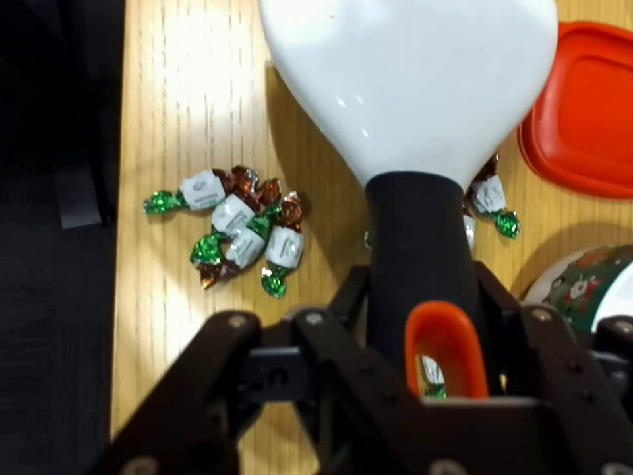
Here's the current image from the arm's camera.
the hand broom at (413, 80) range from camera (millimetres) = 188
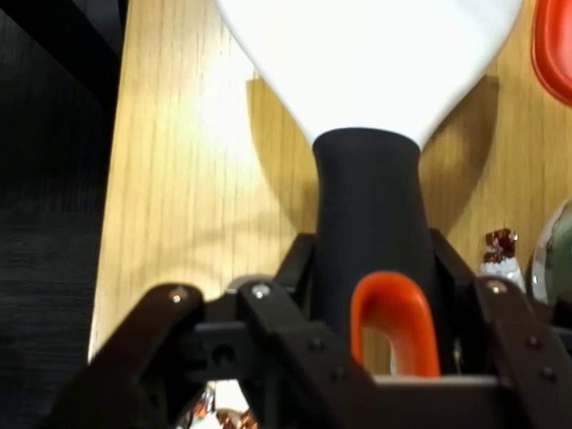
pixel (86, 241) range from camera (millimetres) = 1074
